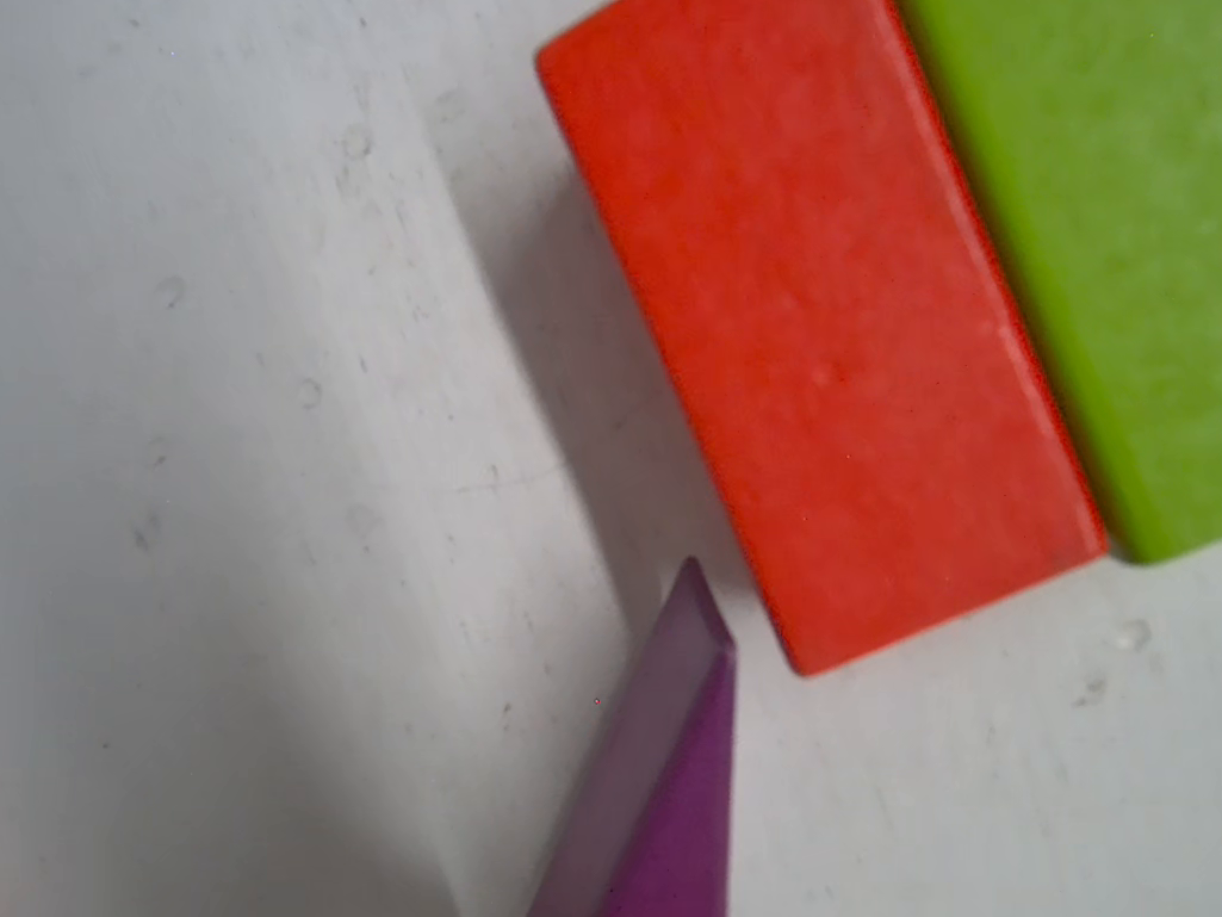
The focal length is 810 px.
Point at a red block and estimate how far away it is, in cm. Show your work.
Pixel: (742, 94)
Opposite edges: (656, 340), (972, 208)
Span in the image = √((972 - 656)² + (340 - 208)²) = 342 px
Actual span ≈ 2.8 cm
Depth = focal length · actual span / span in the image = 810 · 2.8 / 342 = 6.6 cm
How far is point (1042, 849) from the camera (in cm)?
10.2
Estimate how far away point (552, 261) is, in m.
0.10
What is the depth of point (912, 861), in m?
0.10
